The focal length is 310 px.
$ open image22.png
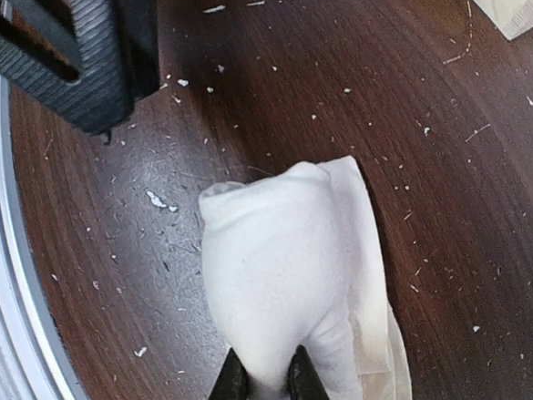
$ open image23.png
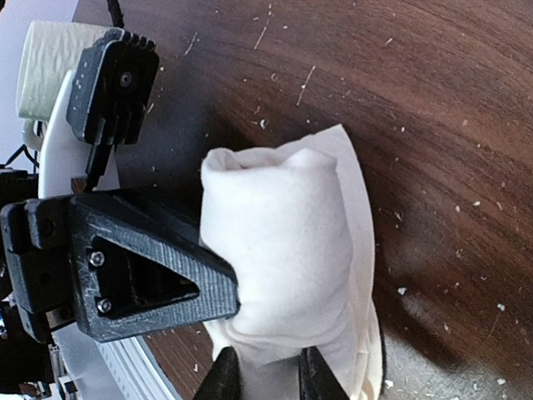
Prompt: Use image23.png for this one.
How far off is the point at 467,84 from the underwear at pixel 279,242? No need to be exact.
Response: Measured in 3D, the distance from the underwear at pixel 279,242 to the point at 467,84 is 81 millimetres.

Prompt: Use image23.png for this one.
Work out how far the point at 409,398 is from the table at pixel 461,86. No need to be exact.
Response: Taking depth into account, the point at 409,398 and the table at pixel 461,86 are 119 millimetres apart.

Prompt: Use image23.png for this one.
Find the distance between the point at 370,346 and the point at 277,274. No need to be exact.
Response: The distance separating the point at 370,346 and the point at 277,274 is roughly 57 millimetres.

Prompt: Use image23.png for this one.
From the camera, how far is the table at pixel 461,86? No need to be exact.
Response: In camera coordinates, the table at pixel 461,86 has a depth of 84 millimetres.

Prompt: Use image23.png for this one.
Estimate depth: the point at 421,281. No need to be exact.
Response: The point at 421,281 sits 98 millimetres from the camera.

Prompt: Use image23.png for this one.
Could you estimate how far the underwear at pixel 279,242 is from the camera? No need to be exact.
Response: Seen from the camera, the underwear at pixel 279,242 lies at a depth of 86 millimetres.

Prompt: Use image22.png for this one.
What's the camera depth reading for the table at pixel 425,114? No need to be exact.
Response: The depth of the table at pixel 425,114 is 120 millimetres.

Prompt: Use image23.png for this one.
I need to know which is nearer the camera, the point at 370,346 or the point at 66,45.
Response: Comparing how far the point at 370,346 and the point at 66,45 are from the camera, the nearer is the point at 370,346.

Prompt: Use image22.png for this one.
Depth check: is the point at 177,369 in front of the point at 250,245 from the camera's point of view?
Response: no

